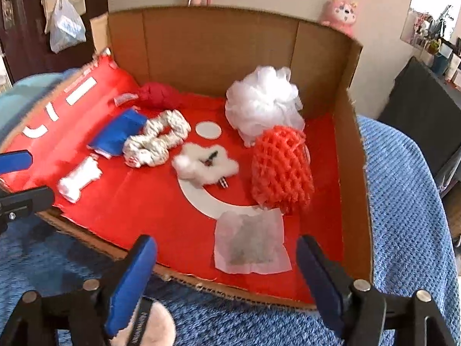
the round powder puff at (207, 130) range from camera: 29 cm
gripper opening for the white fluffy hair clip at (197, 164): 6 cm
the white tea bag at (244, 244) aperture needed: 6 cm
